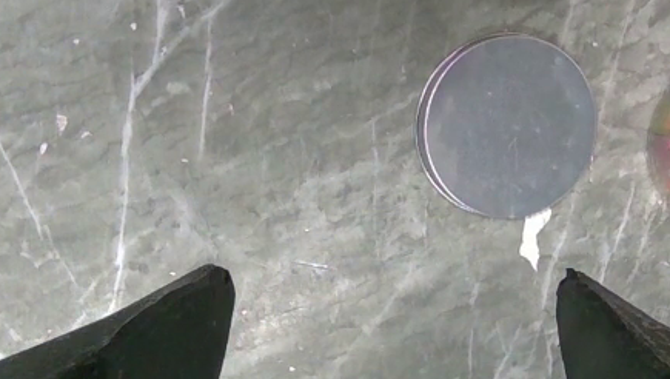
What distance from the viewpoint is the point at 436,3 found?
291mm

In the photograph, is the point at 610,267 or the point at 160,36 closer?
the point at 160,36

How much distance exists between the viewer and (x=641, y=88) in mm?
305

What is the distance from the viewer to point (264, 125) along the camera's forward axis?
0.965ft

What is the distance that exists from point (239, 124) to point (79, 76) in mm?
66

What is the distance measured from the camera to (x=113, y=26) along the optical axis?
0.282m

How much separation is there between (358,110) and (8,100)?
0.141 metres

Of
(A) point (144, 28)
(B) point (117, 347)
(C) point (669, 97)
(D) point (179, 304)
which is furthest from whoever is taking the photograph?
(C) point (669, 97)

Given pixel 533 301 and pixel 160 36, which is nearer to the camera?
pixel 160 36

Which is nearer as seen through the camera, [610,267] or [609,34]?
[609,34]

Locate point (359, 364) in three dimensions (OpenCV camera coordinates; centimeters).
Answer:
(1.3, 8.4, 31.8)

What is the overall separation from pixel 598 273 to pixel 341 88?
15.8cm

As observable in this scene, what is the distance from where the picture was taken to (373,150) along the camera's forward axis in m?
0.300

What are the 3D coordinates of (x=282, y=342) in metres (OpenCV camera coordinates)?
(-0.023, 0.071, 0.313)

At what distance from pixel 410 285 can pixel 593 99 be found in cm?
12.4

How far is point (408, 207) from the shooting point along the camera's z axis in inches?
12.06

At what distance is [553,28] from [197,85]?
16.0 cm

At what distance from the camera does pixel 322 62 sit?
291 mm

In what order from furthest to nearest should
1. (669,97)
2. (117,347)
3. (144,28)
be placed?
(669,97) > (144,28) > (117,347)

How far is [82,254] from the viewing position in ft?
0.978

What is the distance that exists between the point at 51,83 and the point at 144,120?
3.8cm

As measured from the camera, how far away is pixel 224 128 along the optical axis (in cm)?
29.3

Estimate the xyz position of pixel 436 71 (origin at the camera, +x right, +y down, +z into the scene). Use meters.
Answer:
(0.046, -0.052, 0.292)
